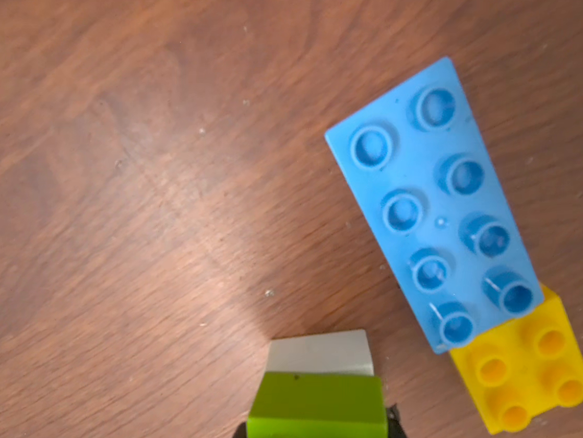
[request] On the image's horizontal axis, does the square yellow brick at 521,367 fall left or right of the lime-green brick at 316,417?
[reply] right
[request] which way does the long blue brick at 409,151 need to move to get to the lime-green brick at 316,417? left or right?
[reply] left
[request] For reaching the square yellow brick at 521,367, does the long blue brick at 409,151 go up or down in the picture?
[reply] down
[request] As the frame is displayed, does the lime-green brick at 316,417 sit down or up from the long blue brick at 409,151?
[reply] down
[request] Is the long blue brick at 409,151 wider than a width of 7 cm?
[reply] no
